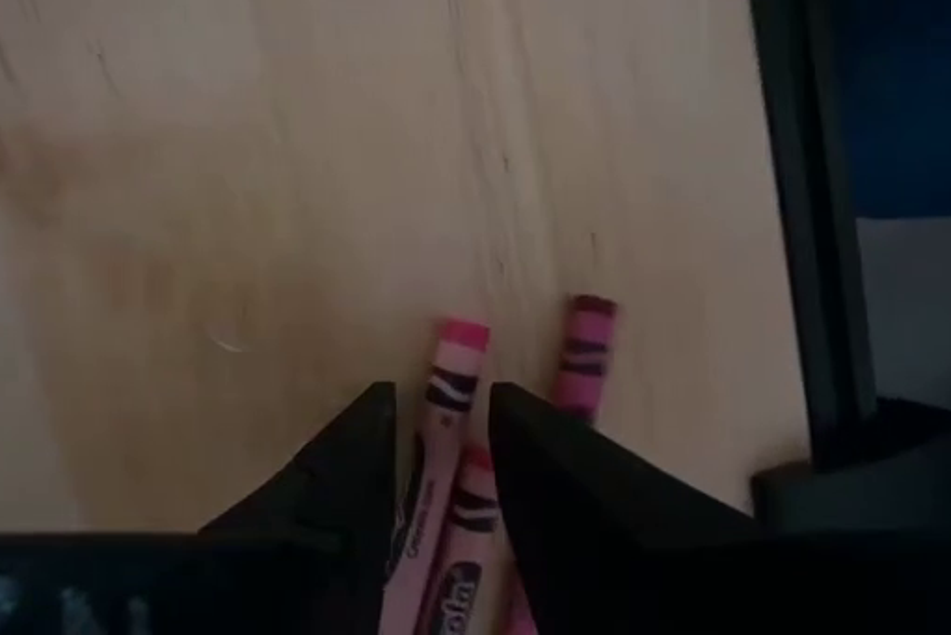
If the image is given a quarter turn clockwise, would the pink crayon located at [451, 364] end up below or above the black frame rail located at [810, 244]?
above
To check whether a tray fits between them, you run a ruler from the pink crayon located at [451, 364] toward the black frame rail located at [810, 244]. Which way in the picture does it point, left or right?
right
Zoomed in at the top of this image and scrolling down, which of the black frame rail located at [810, 244] or the pink crayon located at [451, 364] comes into view first?
the black frame rail
Reading the picture as a north-up map, is the black frame rail located at [810, 244] further south than the pink crayon located at [451, 364]?
no
